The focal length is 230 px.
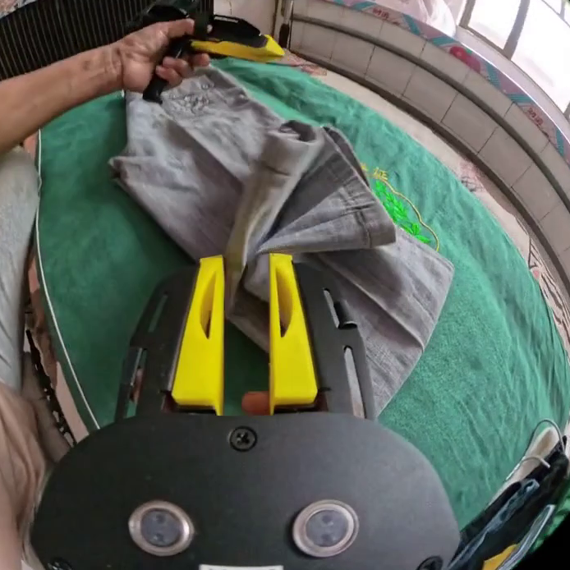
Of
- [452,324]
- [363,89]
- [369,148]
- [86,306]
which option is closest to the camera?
[86,306]

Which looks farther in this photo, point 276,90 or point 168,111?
point 276,90

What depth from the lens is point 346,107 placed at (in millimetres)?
636

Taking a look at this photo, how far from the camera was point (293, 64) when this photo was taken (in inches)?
31.21

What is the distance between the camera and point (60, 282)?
26.5 centimetres

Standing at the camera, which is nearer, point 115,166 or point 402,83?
point 115,166

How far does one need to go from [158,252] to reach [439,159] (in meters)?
0.921

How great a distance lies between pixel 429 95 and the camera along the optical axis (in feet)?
3.338

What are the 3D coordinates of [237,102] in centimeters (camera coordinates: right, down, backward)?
(-11.6, -50.4, -51.1)

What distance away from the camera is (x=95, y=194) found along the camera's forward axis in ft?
1.119

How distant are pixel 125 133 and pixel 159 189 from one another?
0.983 feet

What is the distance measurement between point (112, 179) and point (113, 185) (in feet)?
0.061

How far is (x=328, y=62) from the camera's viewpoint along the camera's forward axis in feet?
4.054

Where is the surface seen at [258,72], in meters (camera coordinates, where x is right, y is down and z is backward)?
(-0.075, -0.827, -0.672)

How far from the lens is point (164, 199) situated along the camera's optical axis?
0.344 meters

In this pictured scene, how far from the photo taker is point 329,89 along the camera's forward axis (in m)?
0.689

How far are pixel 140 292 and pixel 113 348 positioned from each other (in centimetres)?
9.0

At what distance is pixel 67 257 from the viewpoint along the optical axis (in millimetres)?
283

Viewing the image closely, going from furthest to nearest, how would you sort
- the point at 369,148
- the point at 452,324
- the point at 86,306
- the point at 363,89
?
1. the point at 363,89
2. the point at 369,148
3. the point at 452,324
4. the point at 86,306

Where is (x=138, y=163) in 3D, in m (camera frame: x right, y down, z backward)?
(-0.277, -0.231, -0.348)

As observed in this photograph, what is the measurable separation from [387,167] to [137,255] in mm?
614

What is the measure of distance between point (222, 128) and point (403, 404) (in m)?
0.653

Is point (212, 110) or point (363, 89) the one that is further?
point (363, 89)
